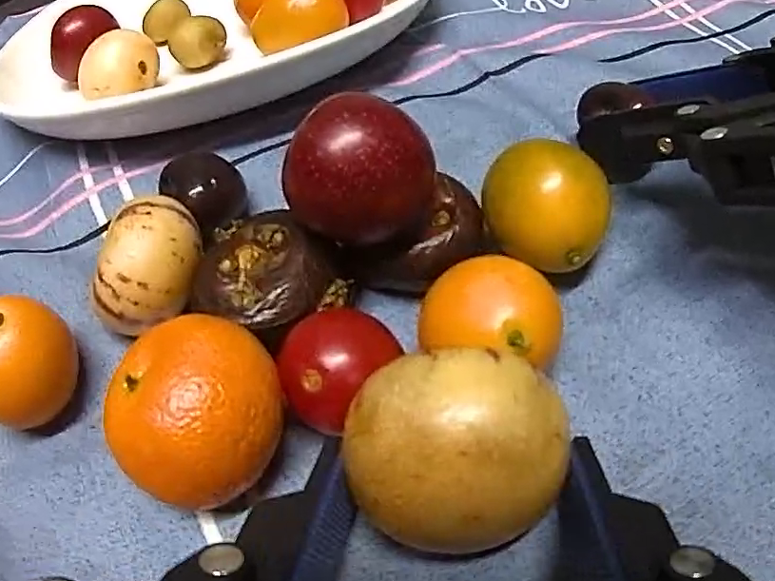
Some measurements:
Does a 8.3cm opening suffice to grasp the apple at x=357, y=171 across its width? True or false? Answer: True
Report the point-to-point distance between the orange at x=193, y=399 and the apple at x=357, y=171. (in cm) Roughly is fine. Number only. Answer: 6
